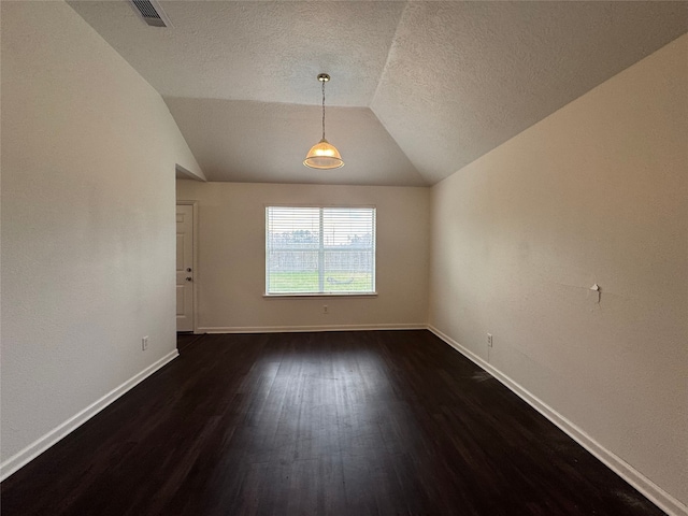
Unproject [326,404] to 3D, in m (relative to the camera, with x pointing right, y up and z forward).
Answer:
(-0.15, -1.28, 2.47)

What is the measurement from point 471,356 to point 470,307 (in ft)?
1.93

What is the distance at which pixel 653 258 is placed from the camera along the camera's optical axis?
155 cm

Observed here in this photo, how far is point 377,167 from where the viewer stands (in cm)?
438

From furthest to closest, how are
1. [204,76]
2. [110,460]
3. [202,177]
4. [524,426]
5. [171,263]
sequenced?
[202,177], [171,263], [204,76], [524,426], [110,460]

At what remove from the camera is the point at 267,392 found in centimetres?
267

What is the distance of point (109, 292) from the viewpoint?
2.46 m

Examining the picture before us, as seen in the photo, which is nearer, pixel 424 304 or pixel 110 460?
pixel 110 460

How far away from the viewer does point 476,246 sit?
344 cm

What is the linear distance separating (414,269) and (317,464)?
11.8 feet

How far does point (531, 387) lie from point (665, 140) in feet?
6.62

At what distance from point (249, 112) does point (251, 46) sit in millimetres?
1029

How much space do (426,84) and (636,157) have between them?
1.68 meters

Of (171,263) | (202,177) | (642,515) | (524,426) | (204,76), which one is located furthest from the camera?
(202,177)

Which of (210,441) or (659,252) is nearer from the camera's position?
(659,252)

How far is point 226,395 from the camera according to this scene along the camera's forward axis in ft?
8.61

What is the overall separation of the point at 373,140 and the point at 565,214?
2.51 meters

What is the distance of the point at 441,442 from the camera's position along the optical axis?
1.97m

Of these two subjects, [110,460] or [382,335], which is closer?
[110,460]

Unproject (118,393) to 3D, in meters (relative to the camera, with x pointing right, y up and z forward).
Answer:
(-2.02, -1.22, 2.55)

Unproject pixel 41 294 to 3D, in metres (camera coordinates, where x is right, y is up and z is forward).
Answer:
(-1.97, -0.23, 1.85)

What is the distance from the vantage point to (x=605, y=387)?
1.82 metres

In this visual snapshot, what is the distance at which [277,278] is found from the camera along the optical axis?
15.6ft
